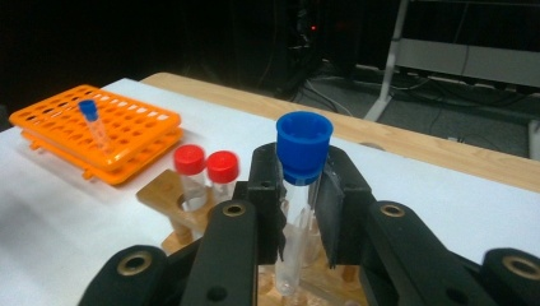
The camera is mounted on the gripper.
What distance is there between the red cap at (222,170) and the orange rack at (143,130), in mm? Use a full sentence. Measured in 3D, the distance from the red cap at (222,170) to the orange rack at (143,130) is 244 mm.
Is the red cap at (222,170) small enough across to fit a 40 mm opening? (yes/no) Yes.
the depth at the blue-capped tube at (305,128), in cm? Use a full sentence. The camera sees the blue-capped tube at (305,128) at a depth of 7.1 cm.
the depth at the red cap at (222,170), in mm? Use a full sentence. The distance between the lens and the red cap at (222,170) is 167 mm.
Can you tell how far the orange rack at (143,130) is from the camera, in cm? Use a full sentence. From where the picture was taken, the orange rack at (143,130) is about 36.4 cm away.
